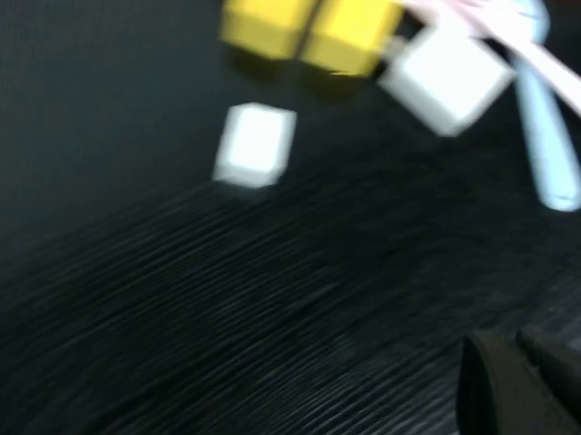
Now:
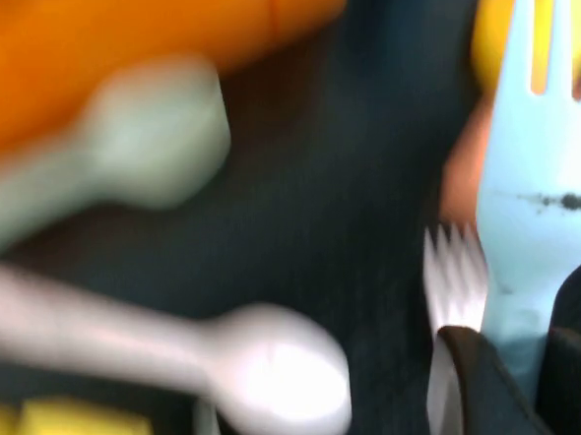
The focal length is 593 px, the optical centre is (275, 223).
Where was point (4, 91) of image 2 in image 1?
out of view
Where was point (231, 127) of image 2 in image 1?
out of view
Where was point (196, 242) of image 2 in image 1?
out of view
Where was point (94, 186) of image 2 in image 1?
out of view
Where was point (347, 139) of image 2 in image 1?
out of view
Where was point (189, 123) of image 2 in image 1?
out of view
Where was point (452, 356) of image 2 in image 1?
on the gripper
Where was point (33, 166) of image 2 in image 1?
out of view
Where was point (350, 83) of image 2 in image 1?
out of view
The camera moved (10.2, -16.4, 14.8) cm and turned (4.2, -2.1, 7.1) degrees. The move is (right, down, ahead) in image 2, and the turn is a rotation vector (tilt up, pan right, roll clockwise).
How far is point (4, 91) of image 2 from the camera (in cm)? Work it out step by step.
Same point in image 1: out of view, so can't triangulate
Depth by eye ≈ 19.1 cm
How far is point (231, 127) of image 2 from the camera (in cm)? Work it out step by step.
Same point in image 1: out of view, so can't triangulate
Depth by eye ≈ 24.5 cm
